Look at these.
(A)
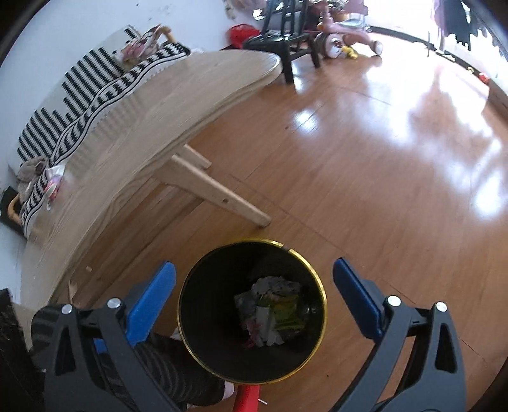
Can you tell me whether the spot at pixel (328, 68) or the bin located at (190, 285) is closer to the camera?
the bin located at (190, 285)
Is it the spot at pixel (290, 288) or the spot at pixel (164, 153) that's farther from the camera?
the spot at pixel (290, 288)
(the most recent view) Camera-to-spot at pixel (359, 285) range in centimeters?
~7.6 centimetres
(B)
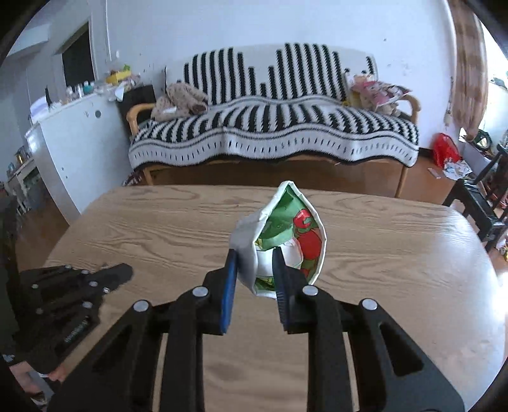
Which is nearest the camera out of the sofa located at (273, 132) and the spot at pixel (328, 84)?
the sofa located at (273, 132)
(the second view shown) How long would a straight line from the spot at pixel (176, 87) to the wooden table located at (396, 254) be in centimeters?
~149.2 centimetres
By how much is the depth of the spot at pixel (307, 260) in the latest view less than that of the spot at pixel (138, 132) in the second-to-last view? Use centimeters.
10.7 centimetres
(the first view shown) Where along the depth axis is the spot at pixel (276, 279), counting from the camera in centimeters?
~47.3 centimetres
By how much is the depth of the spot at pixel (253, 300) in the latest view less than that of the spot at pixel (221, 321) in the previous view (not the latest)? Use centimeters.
15.4 centimetres
